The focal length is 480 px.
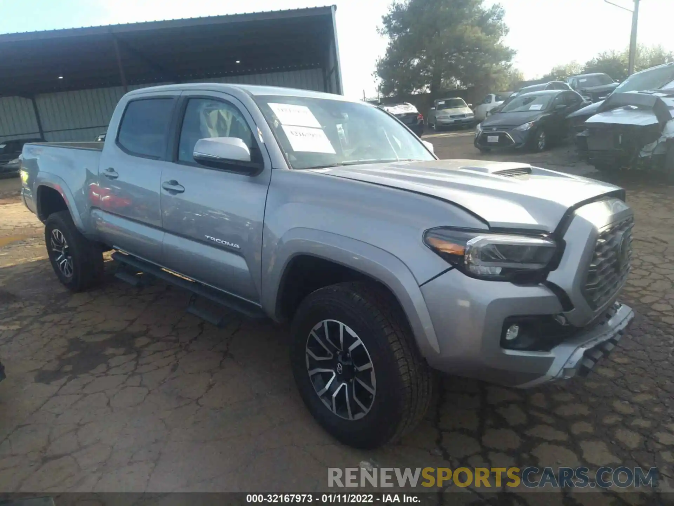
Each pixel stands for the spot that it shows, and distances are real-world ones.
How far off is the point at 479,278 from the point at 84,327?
3.44m

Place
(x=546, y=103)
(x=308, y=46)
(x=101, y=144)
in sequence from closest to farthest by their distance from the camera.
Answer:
(x=101, y=144), (x=546, y=103), (x=308, y=46)

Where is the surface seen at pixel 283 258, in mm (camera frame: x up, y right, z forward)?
(-29, -281, 2531)

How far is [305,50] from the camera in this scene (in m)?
18.6

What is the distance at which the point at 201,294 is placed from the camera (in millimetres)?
3215

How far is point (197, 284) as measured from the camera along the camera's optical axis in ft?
11.0

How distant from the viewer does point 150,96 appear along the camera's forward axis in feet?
12.6

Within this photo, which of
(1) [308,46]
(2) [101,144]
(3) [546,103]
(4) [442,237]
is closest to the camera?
(4) [442,237]

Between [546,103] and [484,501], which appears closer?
[484,501]

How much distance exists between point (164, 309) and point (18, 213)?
783cm

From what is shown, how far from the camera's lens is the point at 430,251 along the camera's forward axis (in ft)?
6.62

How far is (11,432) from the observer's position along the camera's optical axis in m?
2.71

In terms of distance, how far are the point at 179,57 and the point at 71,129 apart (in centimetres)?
966

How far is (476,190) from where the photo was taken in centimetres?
230

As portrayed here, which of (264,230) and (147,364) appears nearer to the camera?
(264,230)

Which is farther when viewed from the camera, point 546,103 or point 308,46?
point 308,46

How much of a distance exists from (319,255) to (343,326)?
37 centimetres

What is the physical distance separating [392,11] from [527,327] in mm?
38481

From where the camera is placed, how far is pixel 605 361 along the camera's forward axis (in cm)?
311

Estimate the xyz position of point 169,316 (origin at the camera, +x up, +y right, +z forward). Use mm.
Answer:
(-558, -1468, 4199)

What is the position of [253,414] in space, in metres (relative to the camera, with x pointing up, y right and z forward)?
(-0.93, -0.48, 2.77)

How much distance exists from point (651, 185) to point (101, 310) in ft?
27.9

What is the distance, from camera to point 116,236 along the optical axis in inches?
155
